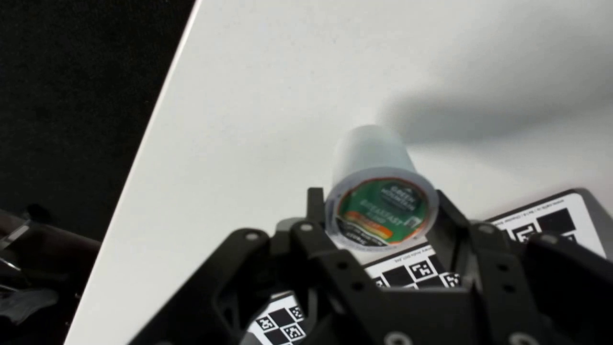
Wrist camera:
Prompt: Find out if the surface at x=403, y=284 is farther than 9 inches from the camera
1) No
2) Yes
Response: 2

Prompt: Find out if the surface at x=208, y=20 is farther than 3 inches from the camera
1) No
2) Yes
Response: 2

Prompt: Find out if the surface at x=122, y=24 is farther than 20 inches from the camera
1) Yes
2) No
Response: 1

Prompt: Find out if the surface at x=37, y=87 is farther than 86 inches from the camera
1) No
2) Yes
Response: 1

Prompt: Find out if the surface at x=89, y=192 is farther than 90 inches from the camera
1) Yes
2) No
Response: 2

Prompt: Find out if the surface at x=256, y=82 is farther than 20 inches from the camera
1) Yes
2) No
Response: 2

